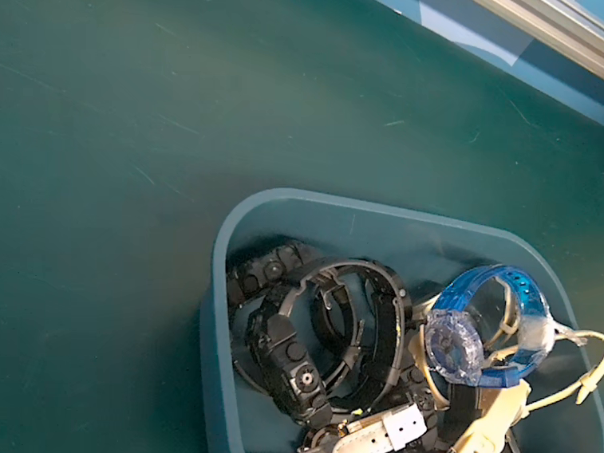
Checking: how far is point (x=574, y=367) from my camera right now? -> 12.5 in
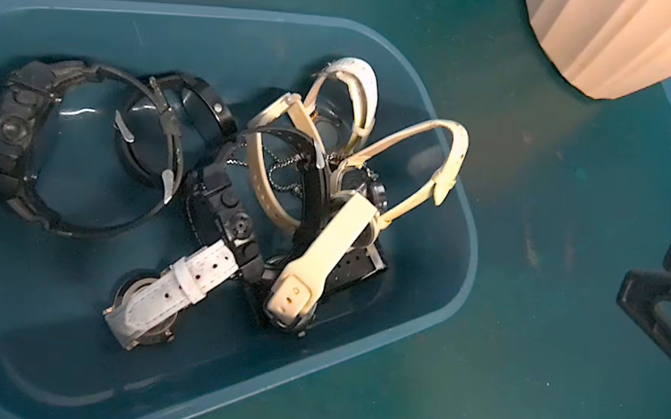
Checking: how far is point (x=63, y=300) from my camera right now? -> 9.0 in
